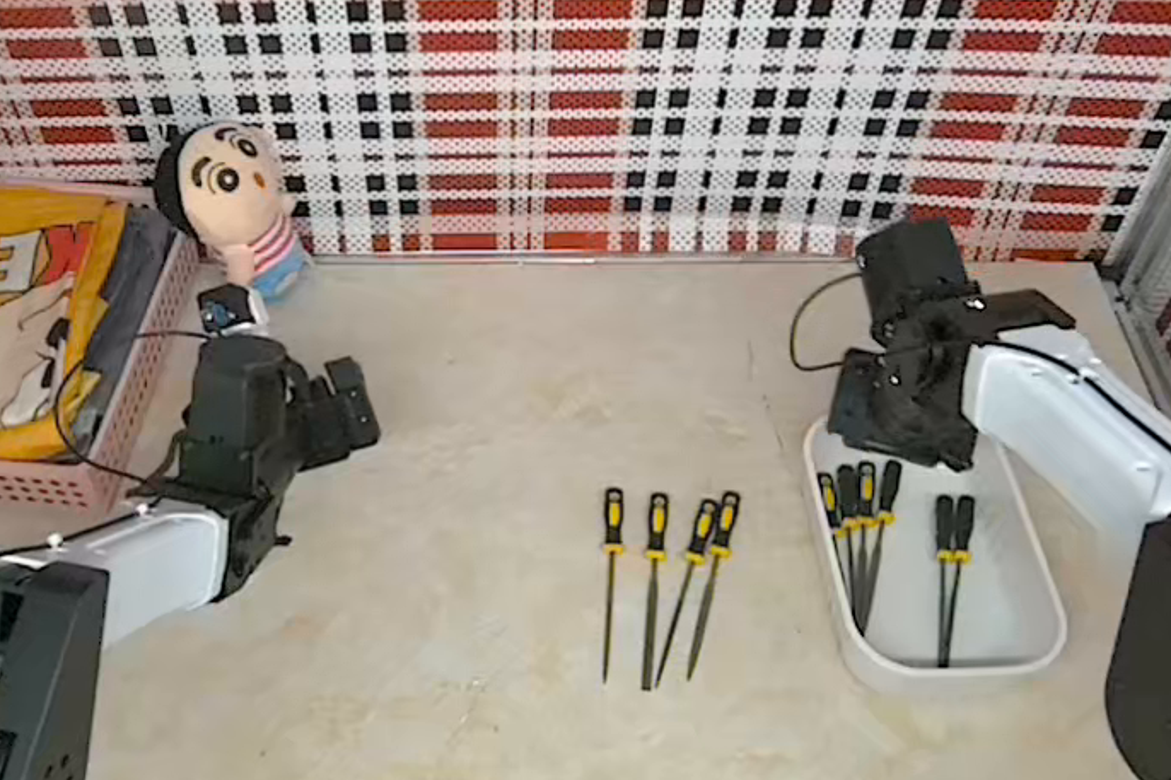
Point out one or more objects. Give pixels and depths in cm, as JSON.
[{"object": "cartoon boy plush doll", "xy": [221, 178], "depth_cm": 110.6}]
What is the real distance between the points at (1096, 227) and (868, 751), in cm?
62.3
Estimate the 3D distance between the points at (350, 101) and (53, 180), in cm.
31.0
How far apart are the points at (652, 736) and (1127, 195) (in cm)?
72.7
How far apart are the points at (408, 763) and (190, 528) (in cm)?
31.6
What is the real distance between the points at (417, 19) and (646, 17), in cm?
19.8
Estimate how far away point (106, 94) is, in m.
1.148
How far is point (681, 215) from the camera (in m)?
1.267
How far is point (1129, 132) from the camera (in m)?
1.165
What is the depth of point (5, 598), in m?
0.560
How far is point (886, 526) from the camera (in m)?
1.037
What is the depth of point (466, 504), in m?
1.067
